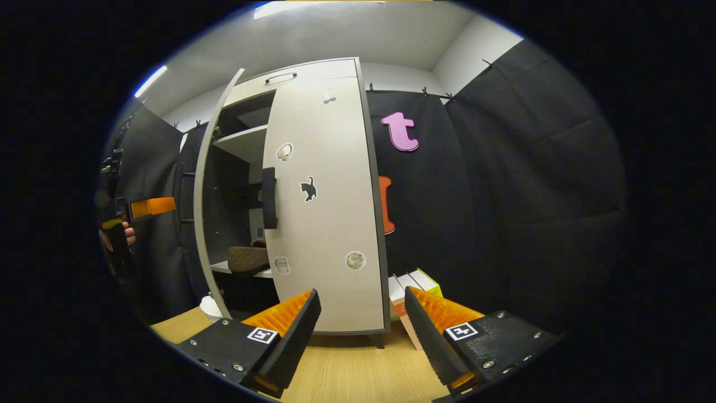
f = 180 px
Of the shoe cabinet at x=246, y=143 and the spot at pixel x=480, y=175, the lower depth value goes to the shoe cabinet at x=246, y=143.
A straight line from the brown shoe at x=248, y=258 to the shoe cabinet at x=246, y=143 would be 0.45 m long.
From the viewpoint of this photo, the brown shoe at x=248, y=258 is 0.39 m away.
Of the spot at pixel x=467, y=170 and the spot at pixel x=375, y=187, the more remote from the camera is the spot at pixel x=467, y=170.
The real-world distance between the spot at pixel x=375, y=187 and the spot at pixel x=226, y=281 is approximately 0.63 m.
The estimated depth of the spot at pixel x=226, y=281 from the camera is 0.46 m.
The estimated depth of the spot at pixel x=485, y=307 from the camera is 0.66 m.
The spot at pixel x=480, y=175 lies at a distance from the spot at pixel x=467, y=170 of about 0.10 m.
